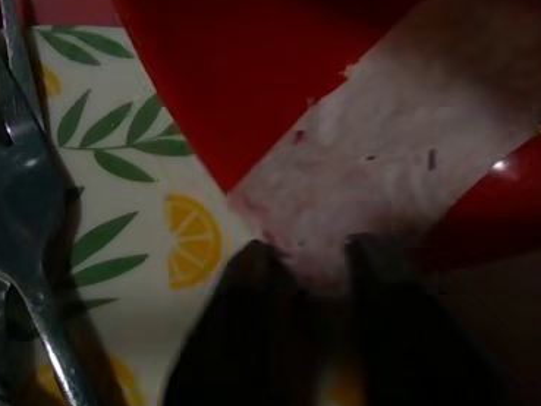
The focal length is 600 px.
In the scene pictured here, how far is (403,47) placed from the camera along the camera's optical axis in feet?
0.383

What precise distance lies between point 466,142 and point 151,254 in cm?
6.5

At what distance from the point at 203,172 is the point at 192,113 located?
0.055ft

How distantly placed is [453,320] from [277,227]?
0.120ft

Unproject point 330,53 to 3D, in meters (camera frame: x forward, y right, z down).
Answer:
(0.117, 0.012, -0.029)

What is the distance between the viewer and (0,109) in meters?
0.113

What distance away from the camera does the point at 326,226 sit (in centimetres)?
11.0

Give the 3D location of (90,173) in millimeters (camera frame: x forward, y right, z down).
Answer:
(117, -36, -6)

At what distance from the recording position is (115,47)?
0.128m

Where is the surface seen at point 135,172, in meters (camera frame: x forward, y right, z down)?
(0.120, -0.027, -0.006)

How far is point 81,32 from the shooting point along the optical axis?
0.416ft

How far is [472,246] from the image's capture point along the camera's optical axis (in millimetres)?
115

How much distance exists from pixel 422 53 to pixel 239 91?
37 mm

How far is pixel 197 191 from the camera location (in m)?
0.121

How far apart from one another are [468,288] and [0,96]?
0.316ft

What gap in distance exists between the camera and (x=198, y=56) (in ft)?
0.366

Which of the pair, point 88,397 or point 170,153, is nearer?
point 88,397

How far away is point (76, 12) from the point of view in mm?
130

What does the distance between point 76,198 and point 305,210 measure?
0.145 feet
